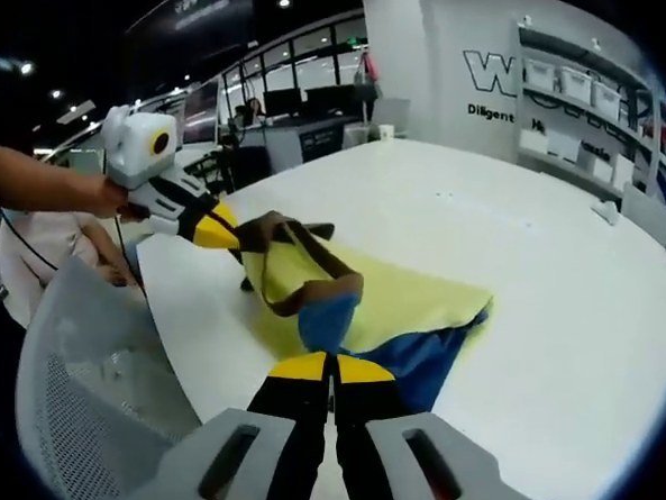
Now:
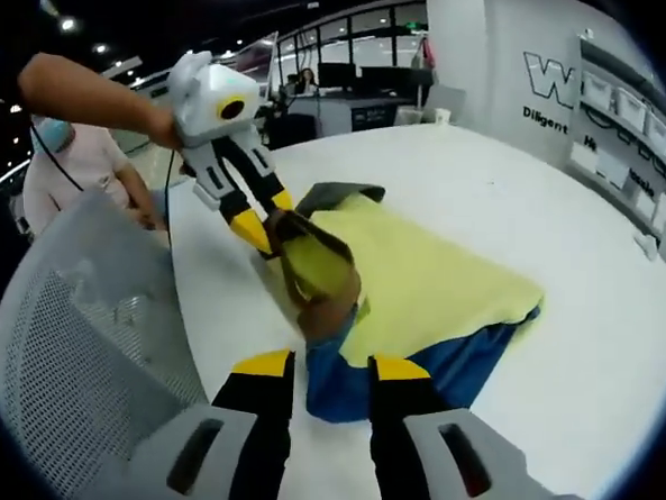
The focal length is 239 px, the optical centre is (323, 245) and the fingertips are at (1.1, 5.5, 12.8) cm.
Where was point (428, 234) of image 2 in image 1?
[379, 261]
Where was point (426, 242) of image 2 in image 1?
[377, 270]
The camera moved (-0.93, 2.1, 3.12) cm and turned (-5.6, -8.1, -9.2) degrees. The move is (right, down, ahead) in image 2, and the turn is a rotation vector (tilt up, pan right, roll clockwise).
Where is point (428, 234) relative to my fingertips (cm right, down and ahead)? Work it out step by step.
In image 1: (379, 261)
Lens distortion: too large to triangulate
Depth ~ 28.1 cm
Right of the camera ~ 13.3 cm
Down from the camera ~ -1.4 cm
From the fingertips = (right, down, depth) - fingertips = (13.3, -1.4, 28.1) - (1.1, 5.5, 12.8) = (12.2, -6.9, 15.3) cm
Between the fingers? no
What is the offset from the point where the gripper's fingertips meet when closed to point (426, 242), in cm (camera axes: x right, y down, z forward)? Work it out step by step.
In image 1: (377, 270)
Lens distortion: too large to triangulate
Depth ~ 26.6 cm
Right of the camera ~ 12.2 cm
Down from the camera ~ -0.4 cm
From the fingertips = (right, down, depth) - fingertips = (12.2, -0.4, 26.6) - (1.1, 5.5, 12.8) = (11.1, -5.9, 13.8) cm
Between the fingers? no
